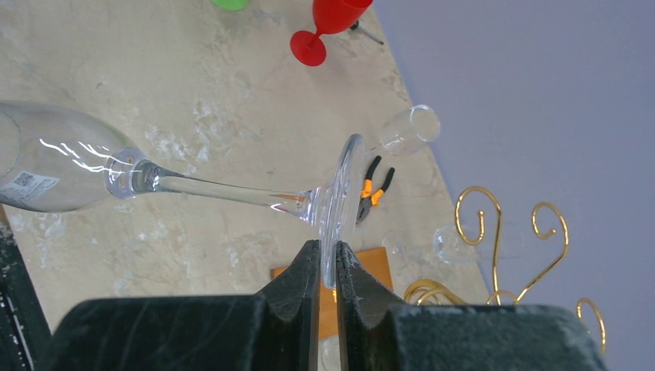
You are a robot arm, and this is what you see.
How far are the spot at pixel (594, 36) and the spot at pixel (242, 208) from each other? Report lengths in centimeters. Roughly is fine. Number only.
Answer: 56
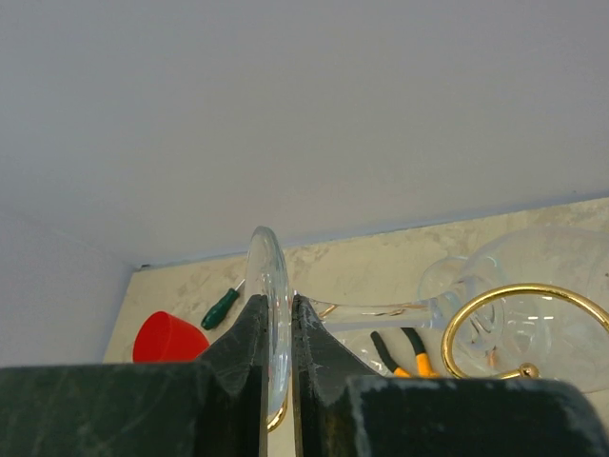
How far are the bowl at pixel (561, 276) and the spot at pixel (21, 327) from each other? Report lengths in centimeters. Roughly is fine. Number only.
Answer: 92
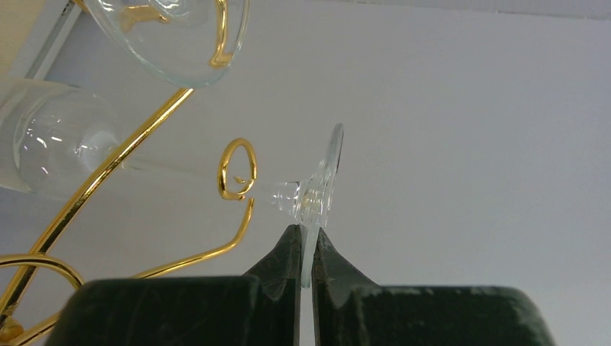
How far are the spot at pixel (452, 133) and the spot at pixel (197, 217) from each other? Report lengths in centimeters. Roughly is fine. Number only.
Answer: 29
